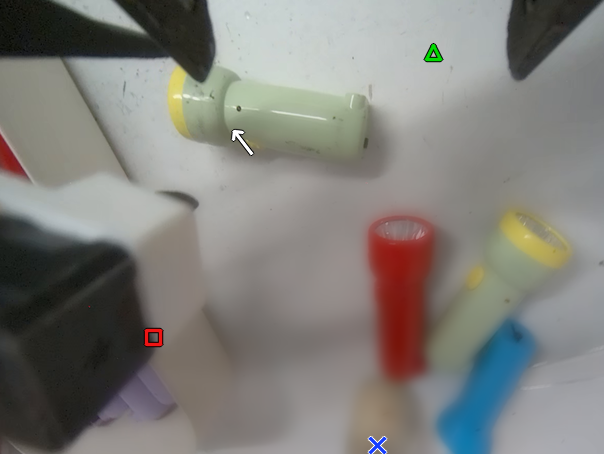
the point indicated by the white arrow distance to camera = 24cm
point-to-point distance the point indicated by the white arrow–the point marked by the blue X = 23cm
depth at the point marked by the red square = 8cm
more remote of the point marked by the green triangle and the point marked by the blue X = the point marked by the blue X
